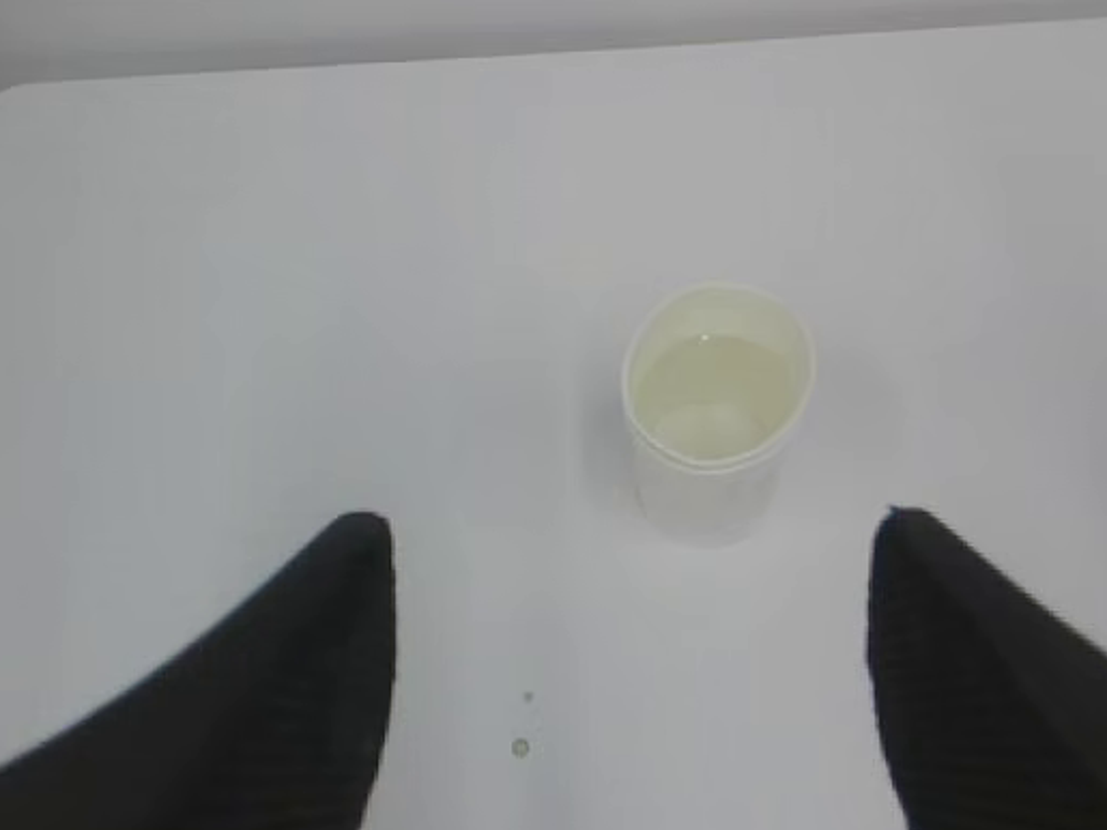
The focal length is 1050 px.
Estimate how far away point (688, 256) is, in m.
0.517
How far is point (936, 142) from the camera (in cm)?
56.5
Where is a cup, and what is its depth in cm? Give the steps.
Location: (721, 358)
Edges: (660, 527), (750, 289)
Apparent size = √((750 - 660)² + (527 - 289)²) = 254 px
Actual size ≈ 9.8 cm
Distance = focal length · actual size / apparent size = 1050 · 9.8 / 254 = 40.5 cm
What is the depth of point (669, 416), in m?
0.427
